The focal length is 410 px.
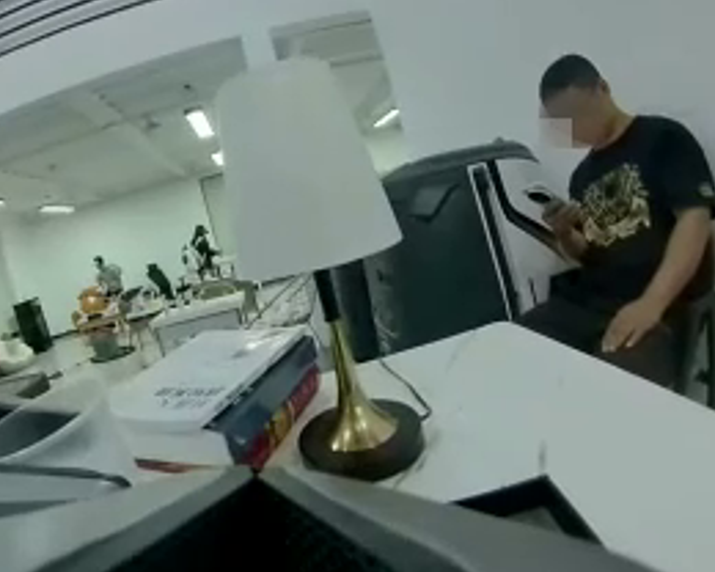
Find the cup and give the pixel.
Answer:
(42,427)

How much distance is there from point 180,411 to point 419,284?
1.143 metres

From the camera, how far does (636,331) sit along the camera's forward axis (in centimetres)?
92.5

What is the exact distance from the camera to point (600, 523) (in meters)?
0.273

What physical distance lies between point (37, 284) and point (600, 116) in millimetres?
7047

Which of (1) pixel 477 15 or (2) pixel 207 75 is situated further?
(2) pixel 207 75

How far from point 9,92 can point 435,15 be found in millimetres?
3037

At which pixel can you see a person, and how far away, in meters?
(614, 237), 1.103 meters

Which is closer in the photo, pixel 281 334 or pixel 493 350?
pixel 281 334

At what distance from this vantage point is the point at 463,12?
5.919 ft

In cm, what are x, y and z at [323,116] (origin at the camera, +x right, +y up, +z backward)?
(-2.5, 14.0, -33.0)

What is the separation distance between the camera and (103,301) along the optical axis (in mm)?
5193

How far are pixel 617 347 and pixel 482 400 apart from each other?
0.644 m

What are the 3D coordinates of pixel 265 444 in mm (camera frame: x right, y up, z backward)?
(-96, -175, -434)

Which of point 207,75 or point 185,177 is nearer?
point 207,75

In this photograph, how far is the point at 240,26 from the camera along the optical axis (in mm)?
2620

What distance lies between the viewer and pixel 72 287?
17.738 feet

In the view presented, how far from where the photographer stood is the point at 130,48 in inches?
96.32

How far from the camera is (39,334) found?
527.7cm
